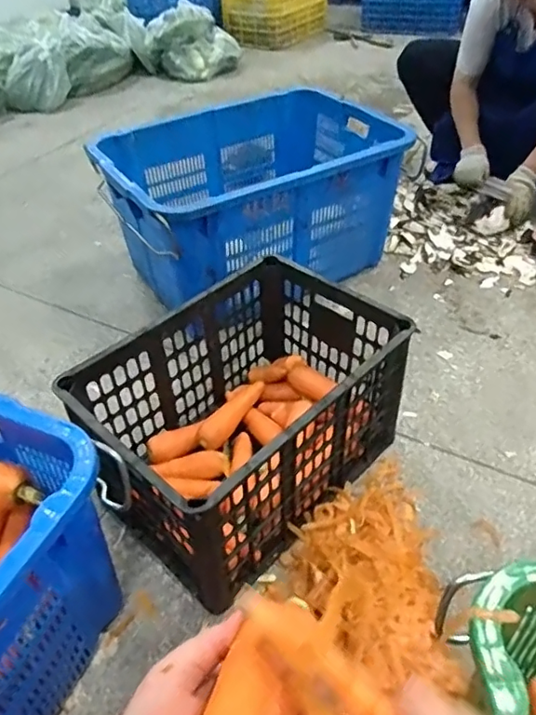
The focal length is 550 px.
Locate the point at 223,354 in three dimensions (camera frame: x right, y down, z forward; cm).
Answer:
(-8.8, -0.6, 110.7)

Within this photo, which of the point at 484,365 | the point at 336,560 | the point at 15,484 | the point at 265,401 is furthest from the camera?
the point at 484,365

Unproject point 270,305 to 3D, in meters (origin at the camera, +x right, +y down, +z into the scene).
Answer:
(0.005, -0.104, 1.122)

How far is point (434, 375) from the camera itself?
124.0 centimetres

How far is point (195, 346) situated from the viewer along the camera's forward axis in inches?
40.56

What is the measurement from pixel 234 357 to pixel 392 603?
0.558 m

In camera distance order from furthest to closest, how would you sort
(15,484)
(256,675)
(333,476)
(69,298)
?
(69,298) > (333,476) > (15,484) > (256,675)

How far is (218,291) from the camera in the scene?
1.014m

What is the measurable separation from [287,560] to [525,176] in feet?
4.193

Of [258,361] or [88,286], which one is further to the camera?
[88,286]

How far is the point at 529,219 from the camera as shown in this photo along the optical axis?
1603mm

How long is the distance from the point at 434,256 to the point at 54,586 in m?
1.289

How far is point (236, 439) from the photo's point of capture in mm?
1089

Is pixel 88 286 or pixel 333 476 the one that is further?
pixel 88 286

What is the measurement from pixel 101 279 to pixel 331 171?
27.80 inches

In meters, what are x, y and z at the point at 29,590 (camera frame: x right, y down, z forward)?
(-0.245, 0.240, 0.570)

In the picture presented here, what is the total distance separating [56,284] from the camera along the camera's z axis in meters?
1.541

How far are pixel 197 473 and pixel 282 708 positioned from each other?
0.767 m

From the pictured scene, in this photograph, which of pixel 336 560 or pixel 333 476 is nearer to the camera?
pixel 336 560

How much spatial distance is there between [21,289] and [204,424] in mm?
788

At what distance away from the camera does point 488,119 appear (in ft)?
5.341

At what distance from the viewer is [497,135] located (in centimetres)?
164.4

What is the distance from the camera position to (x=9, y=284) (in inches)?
59.45
